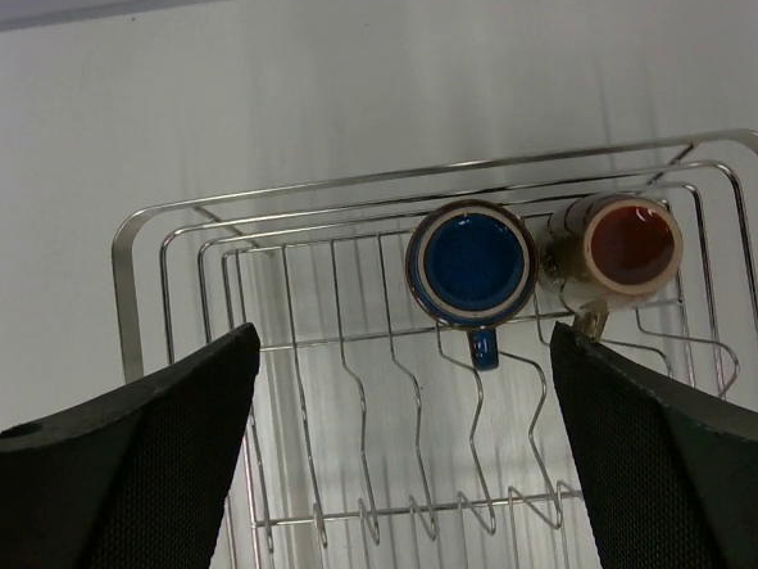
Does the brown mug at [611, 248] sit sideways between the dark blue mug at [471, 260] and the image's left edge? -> no
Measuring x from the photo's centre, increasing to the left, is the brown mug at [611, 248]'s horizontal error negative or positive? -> negative
